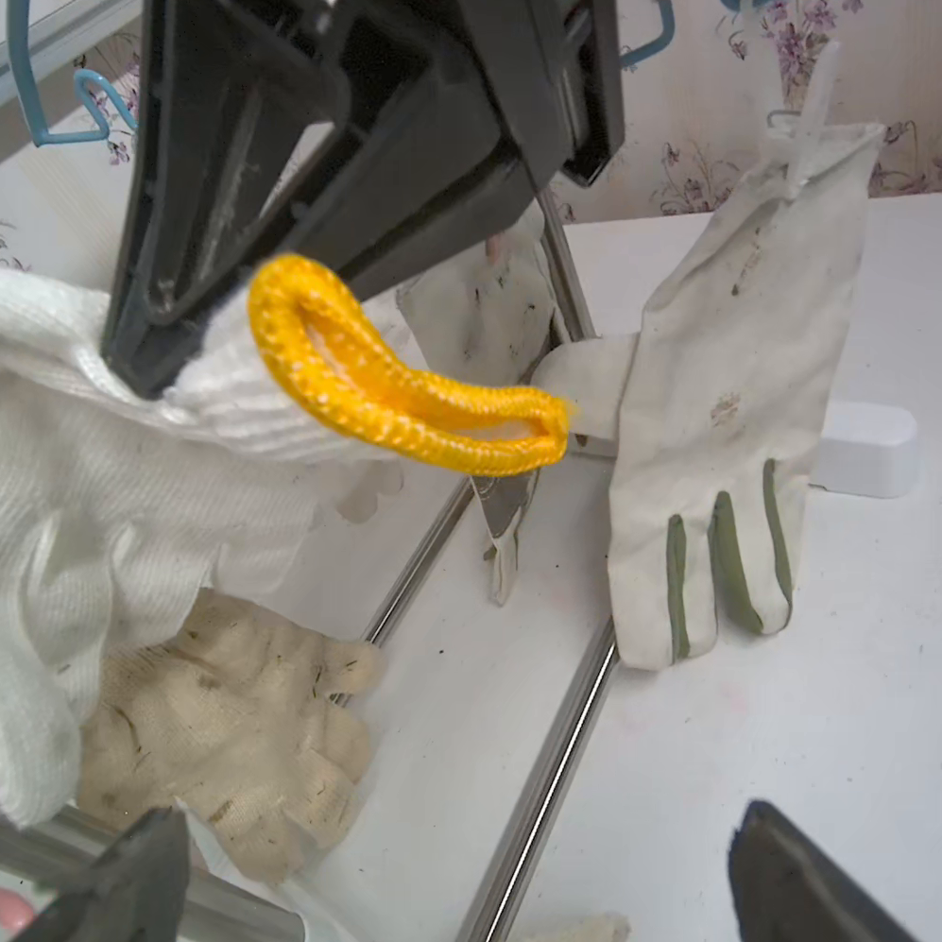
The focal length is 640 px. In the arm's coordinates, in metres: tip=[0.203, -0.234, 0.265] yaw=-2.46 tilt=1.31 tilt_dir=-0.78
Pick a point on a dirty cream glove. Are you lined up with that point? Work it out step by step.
Dirty cream glove: pixel (216, 728)
Spot straight below the gripper: below the image
Error right in the image ≈ -0.166 m
Error up in the image ≈ 0.100 m
Image right, in the arm's axes = (cos(yaw), sin(yaw)) = (cos(-2.46), sin(-2.46)) = (-0.777, -0.630)
Image up, in the arm's axes = (-sin(yaw), cos(yaw)) = (0.630, -0.777)
Move = error right * image right + error up * image up = -0.166 * (-0.777, -0.630) + 0.100 * (0.630, -0.777) = (0.192, 0.027) m
New position = tip + move = (0.203, -0.234) + (0.192, 0.027) = (0.395, -0.207) m
Length of the move = sqrt(0.192^2 + 0.027^2) = 0.194 m
Lined up (within 0.02 m)? 0.194 >= 0.02, so no
